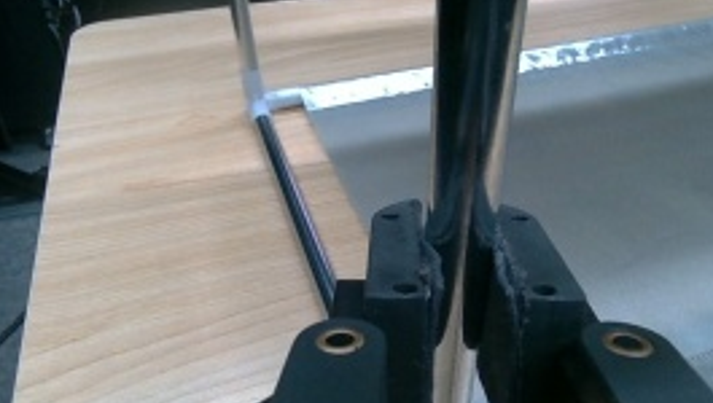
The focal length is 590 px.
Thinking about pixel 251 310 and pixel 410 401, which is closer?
pixel 410 401

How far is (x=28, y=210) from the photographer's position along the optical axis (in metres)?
1.261

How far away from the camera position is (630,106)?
1.143 feet

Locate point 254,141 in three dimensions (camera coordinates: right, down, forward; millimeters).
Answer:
(-56, -33, 330)

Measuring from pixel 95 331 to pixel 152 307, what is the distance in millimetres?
22

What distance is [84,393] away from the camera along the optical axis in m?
0.204

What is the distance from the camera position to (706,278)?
234mm

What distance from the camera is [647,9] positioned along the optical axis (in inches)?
18.82

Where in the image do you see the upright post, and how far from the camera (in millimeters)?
(469, 57), 74 millimeters

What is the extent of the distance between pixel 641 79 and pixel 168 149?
299 millimetres

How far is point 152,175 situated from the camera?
0.307 meters

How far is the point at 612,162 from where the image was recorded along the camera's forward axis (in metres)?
0.302

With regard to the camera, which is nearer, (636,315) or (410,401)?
(410,401)

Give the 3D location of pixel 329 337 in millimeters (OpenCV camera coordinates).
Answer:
(-3, 17, 73)

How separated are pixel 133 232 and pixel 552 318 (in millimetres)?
235

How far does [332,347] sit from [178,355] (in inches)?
6.35

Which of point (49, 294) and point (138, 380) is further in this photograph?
point (49, 294)

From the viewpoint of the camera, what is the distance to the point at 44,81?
1383 millimetres
